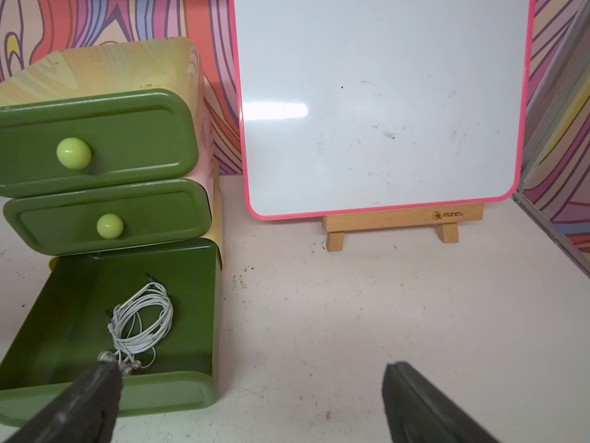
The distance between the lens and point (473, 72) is 36.7 cm.
